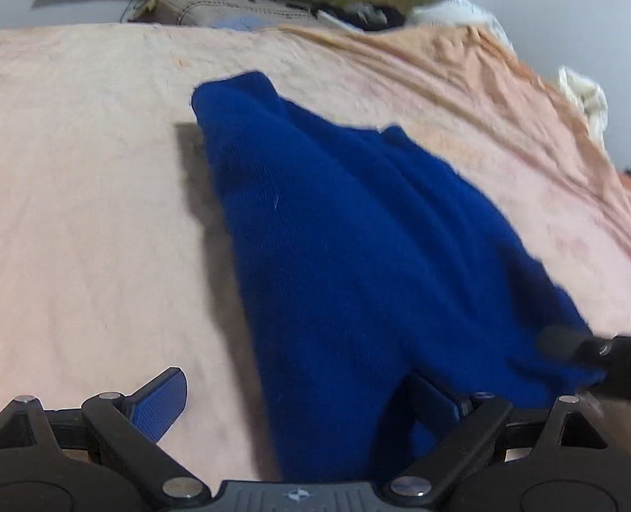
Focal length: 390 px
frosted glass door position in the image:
No frosted glass door in this image
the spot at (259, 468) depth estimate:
12.7 centimetres
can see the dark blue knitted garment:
Yes
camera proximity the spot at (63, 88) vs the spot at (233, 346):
The spot at (233, 346)
